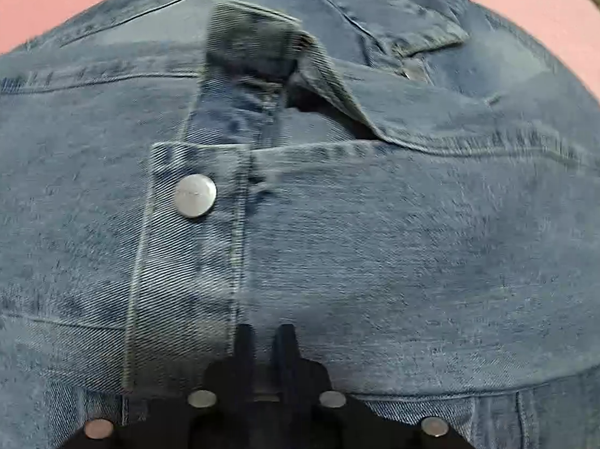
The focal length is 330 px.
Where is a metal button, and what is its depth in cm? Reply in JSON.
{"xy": [195, 196], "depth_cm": 12.9}
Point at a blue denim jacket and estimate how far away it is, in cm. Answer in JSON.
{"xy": [420, 238], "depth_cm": 12.4}
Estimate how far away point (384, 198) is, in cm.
12.9
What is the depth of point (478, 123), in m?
0.140
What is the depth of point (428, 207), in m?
0.127
